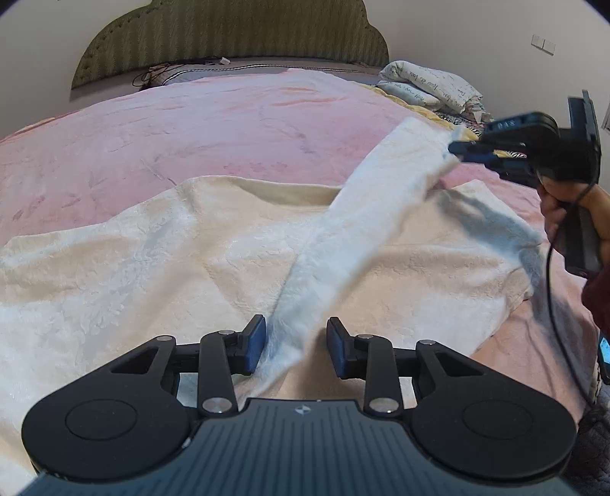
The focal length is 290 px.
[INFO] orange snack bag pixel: Not in the image.
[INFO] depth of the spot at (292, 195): 24.0 centimeters.
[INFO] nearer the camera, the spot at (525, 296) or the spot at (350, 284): The spot at (350, 284).
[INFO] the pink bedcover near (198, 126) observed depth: 36.2 centimeters.
